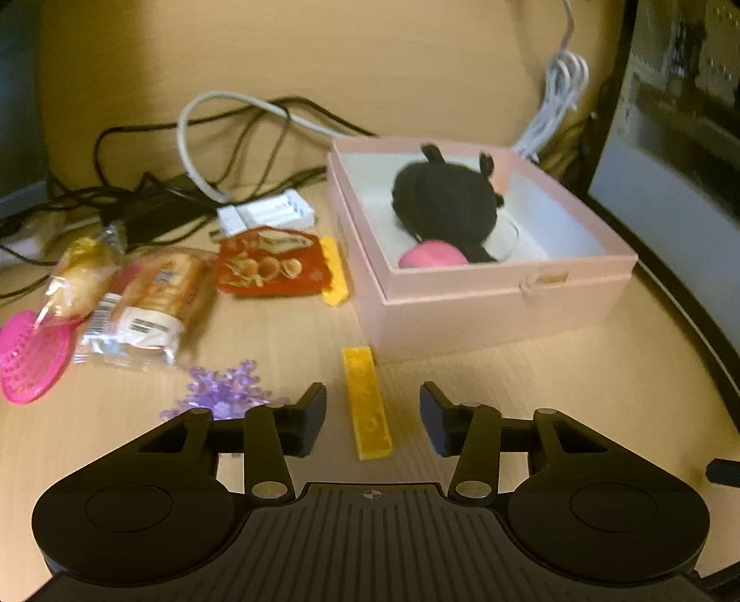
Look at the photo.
Ignore everything else; how wide is the red snack packet? Use a full sentence.
The width across the red snack packet works out to 3.0 inches.
Which object has the greater depth, the purple crystal snowflake or the red snack packet? Use a full sentence.
Of the purple crystal snowflake and the red snack packet, the camera is farther from the red snack packet.
